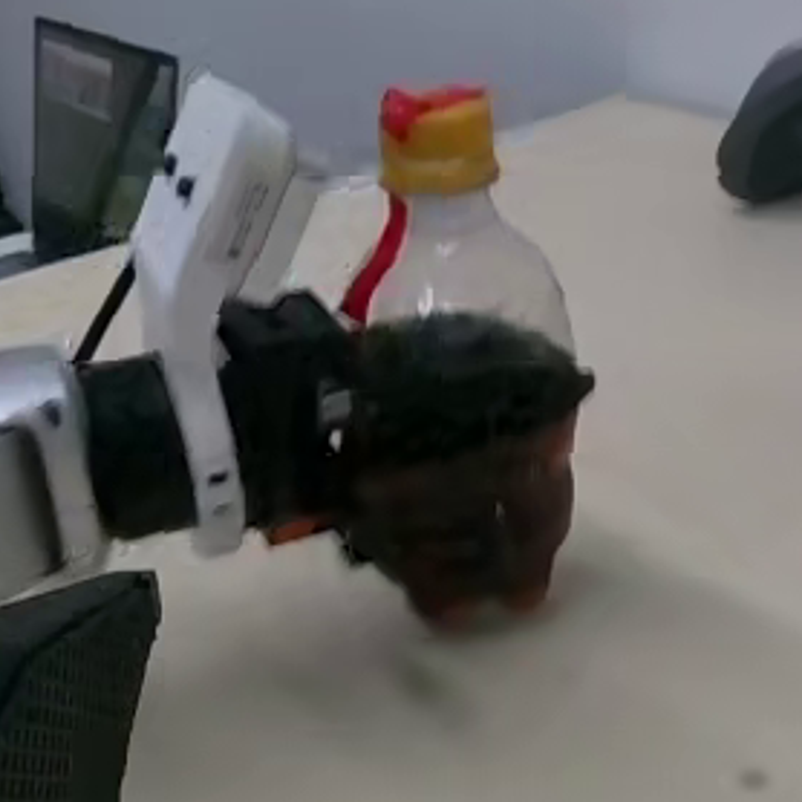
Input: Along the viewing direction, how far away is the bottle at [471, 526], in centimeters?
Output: ~32 centimeters
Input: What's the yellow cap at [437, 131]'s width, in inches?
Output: ~1 inch
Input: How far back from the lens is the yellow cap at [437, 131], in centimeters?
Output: ~28 centimeters
